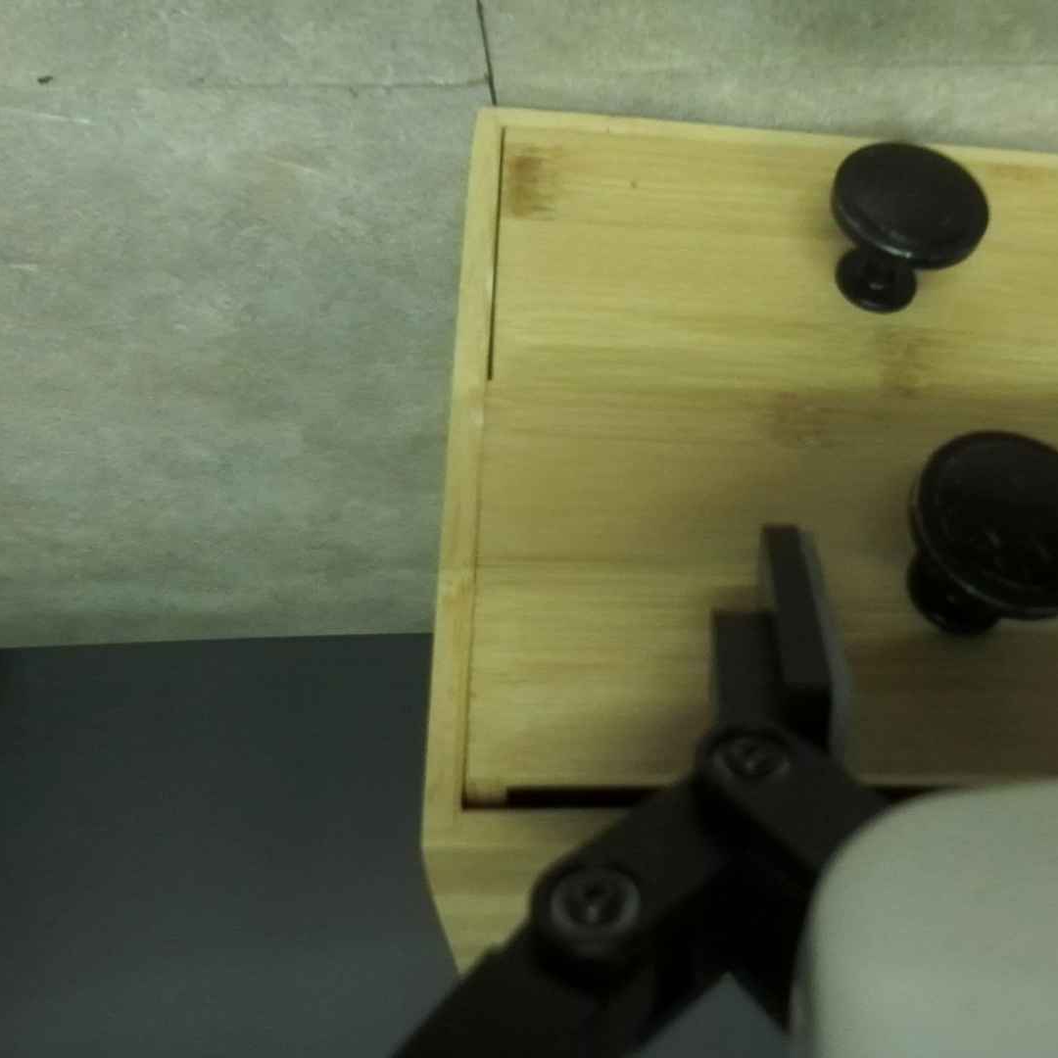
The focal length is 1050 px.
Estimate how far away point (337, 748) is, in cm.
50.0
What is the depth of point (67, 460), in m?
0.355
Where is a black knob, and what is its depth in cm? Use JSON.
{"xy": [910, 211], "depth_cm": 19.8}
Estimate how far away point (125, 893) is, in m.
0.479
